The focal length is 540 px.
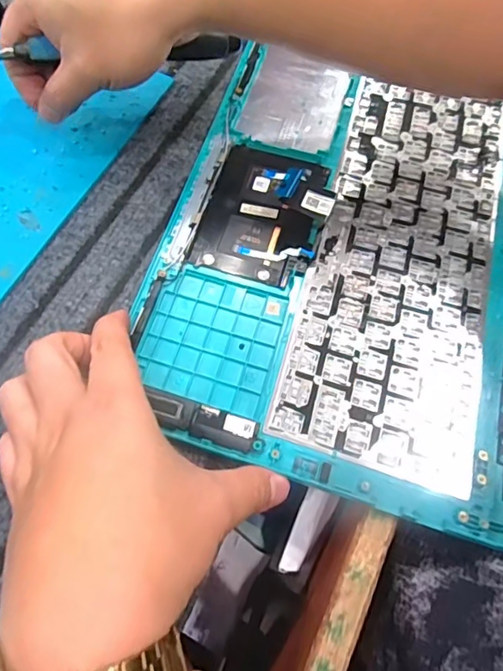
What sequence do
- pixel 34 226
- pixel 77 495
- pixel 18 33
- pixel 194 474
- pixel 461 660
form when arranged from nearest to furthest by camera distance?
pixel 77 495 < pixel 194 474 < pixel 461 660 < pixel 18 33 < pixel 34 226

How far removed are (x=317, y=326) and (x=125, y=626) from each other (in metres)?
0.20

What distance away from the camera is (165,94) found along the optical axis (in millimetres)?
408

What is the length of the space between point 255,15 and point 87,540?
0.884ft

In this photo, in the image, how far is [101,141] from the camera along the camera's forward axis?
0.39 metres

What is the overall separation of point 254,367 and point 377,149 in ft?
0.63

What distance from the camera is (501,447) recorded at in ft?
1.03

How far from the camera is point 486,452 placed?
31.1 centimetres

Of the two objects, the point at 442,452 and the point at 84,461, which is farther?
the point at 442,452

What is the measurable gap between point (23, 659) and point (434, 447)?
21.9 centimetres

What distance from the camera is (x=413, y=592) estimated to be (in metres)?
0.31

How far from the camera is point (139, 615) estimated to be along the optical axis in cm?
19.2

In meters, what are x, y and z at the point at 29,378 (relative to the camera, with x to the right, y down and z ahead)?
(-0.113, 0.021, 0.270)

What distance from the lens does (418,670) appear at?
283 millimetres

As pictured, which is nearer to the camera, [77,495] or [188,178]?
[77,495]

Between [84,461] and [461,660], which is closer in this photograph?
[84,461]

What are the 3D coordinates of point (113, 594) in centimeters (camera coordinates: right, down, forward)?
(-4.8, 8.7, 19.1)

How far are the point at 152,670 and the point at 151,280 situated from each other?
8.29 inches

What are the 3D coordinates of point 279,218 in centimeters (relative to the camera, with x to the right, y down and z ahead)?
(1.8, -8.0, 36.2)

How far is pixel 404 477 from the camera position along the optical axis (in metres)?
0.30

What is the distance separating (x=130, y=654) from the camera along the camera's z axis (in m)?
0.19

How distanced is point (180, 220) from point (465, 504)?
0.769ft

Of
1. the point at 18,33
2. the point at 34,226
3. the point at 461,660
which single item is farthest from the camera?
the point at 34,226
